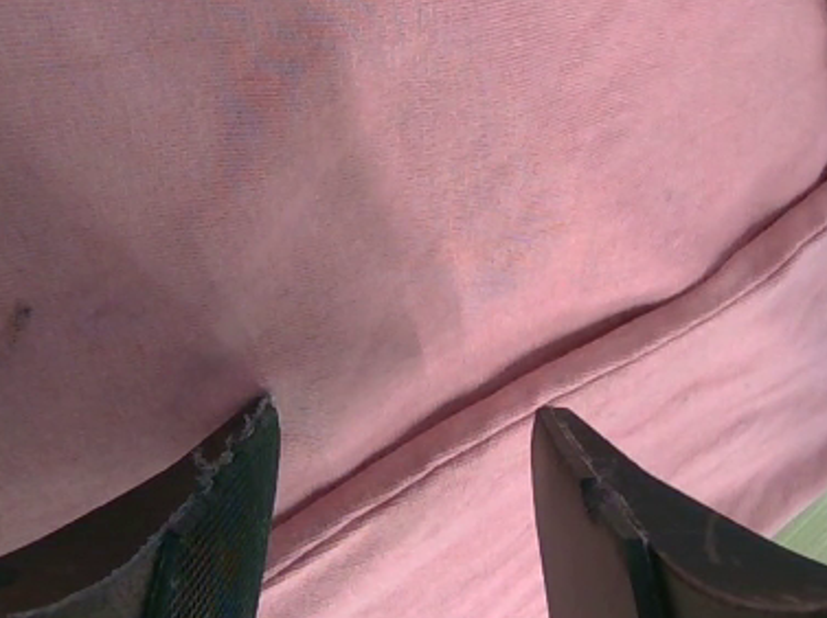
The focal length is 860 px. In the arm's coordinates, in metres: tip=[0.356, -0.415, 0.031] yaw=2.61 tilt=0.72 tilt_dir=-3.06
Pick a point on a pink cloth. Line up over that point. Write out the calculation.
Pink cloth: pixel (413, 108)
Where the gripper would land: (366, 380)
Error right in the picture ≈ 0.009 m
Error up in the picture ≈ 0.049 m
Picture right, in the arm's axes = (cos(yaw), sin(yaw)) = (cos(2.61), sin(2.61)) = (-0.862, 0.507)
Picture up, in the arm's axes = (-sin(yaw), cos(yaw)) = (-0.507, -0.862)
Move = error right × picture right + error up × picture up = 0.009 × (-0.862, 0.507) + 0.049 × (-0.507, -0.862) = (-0.033, -0.038) m
Target = tip + move = (0.356, -0.415) + (-0.033, -0.038) = (0.323, -0.453) m
Distance to move = √((-0.033)² + (-0.038)²) = 0.050 m
Lined up before moving (within 0.02 m)? 0.050 ≥ 0.02, so no
